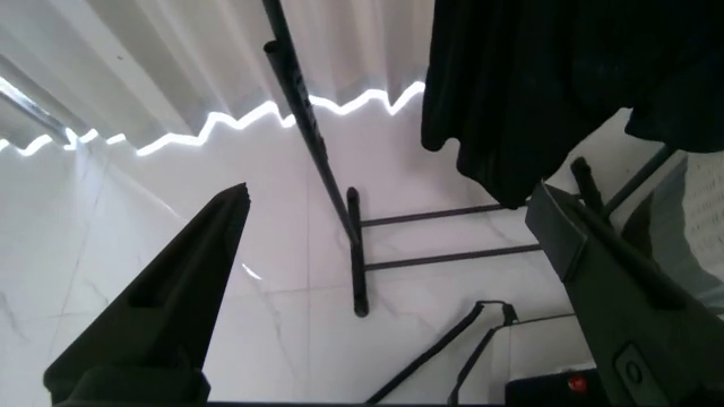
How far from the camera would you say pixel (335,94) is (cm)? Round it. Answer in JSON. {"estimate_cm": 132}
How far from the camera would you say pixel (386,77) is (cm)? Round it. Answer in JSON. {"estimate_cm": 130}
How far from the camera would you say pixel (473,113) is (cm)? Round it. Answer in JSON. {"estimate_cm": 64}
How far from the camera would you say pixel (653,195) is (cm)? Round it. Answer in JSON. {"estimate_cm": 90}
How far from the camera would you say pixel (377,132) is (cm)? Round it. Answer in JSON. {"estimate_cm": 130}
